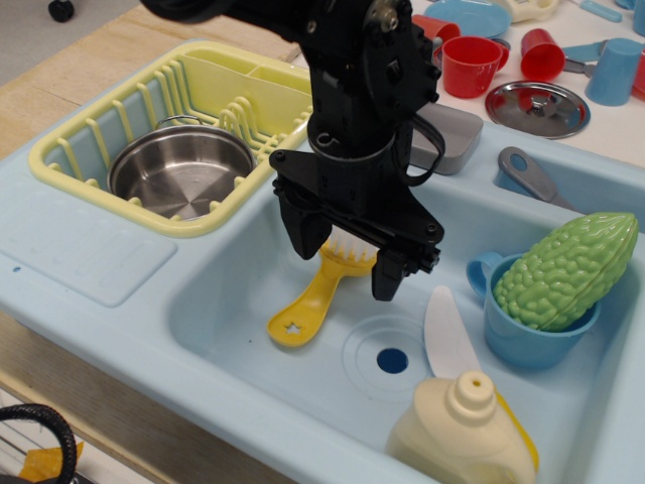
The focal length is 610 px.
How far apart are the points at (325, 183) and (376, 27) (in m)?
0.100
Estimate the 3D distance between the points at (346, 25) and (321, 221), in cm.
16.5
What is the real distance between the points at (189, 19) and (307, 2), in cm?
4.3
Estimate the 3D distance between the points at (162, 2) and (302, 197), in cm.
17.9
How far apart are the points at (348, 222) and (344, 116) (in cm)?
8.1
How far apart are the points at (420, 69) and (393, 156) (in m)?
0.059
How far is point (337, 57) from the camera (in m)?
0.247
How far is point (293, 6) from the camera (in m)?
0.195
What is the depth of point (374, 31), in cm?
21.0
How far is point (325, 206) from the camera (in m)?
0.327
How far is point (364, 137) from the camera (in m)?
0.260
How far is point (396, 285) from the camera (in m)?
0.321
